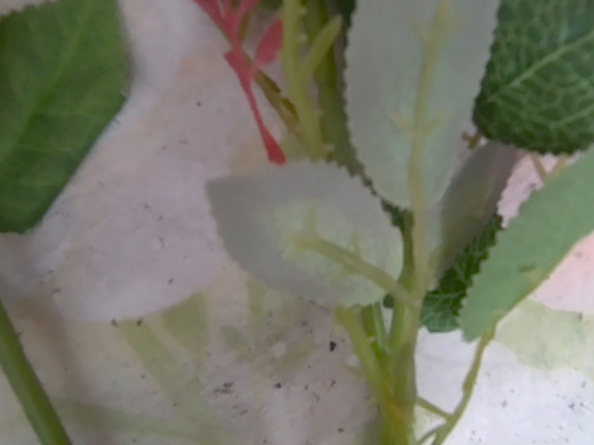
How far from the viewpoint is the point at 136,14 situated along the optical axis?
10.4cm

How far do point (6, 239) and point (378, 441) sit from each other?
0.092m

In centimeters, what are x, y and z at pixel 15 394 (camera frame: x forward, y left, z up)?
(10.2, 5.5, -3.3)

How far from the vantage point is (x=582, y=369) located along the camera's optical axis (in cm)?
10.3

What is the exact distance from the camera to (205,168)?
10.5cm

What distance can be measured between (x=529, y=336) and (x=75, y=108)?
11.1 cm

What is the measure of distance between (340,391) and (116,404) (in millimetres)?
50

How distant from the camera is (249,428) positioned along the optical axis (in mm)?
109

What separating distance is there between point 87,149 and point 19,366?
43 millimetres

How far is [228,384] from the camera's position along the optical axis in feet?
0.357

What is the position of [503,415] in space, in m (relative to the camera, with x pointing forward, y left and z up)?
(0.105, -0.052, -0.046)

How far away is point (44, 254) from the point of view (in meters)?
0.109

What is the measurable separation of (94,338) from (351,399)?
0.059 meters

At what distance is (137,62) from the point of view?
10.5cm

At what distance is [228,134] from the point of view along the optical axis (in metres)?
0.104

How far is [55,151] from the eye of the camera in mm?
103

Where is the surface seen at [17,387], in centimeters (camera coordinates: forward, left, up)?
(10.2, 5.4, -3.1)

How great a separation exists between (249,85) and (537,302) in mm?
81
